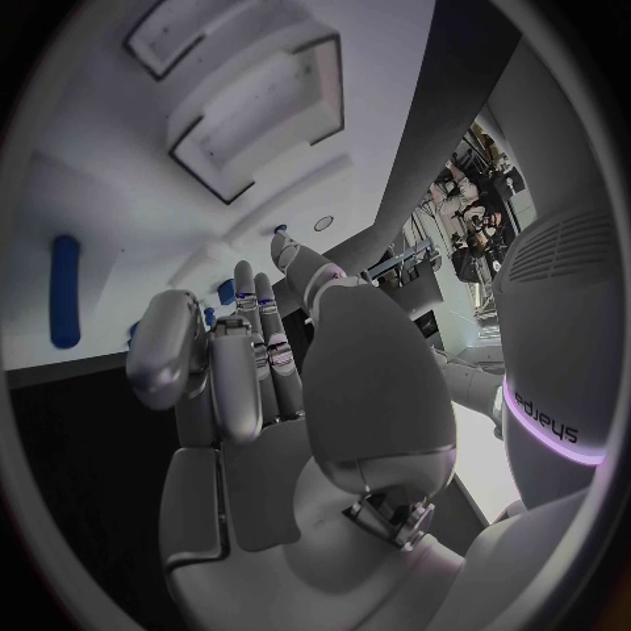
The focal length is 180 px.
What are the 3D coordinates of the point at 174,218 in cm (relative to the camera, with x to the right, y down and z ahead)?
(-8.3, -4.7, 8.3)

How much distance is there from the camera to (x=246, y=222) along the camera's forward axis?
0.408ft

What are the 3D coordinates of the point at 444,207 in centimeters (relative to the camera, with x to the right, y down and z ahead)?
(195.1, -124.4, 193.8)

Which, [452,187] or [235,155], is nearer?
[235,155]

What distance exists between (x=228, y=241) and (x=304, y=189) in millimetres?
70

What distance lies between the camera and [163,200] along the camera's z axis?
0.069 m

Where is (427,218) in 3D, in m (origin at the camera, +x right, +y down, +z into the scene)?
(1.982, -1.287, 2.424)

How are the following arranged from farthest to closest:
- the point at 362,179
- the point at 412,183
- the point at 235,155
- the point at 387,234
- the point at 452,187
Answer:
the point at 452,187 → the point at 387,234 → the point at 412,183 → the point at 362,179 → the point at 235,155

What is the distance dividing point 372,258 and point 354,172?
427 millimetres

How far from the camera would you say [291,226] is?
15.4cm

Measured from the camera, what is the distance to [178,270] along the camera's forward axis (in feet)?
0.407

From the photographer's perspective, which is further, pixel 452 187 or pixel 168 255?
pixel 452 187

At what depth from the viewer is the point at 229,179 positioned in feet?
0.220

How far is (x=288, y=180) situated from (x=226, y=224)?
0.052 m

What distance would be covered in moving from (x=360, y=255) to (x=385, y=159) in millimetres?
304

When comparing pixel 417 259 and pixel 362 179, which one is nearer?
pixel 362 179

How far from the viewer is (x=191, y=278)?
0.138 metres

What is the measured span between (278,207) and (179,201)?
69mm

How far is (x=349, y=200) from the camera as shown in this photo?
0.164 m

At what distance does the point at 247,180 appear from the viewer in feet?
0.243

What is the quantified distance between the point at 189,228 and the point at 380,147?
0.153 meters

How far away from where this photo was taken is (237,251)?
0.148 meters

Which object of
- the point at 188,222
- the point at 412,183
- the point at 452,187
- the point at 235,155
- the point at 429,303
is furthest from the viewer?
the point at 452,187
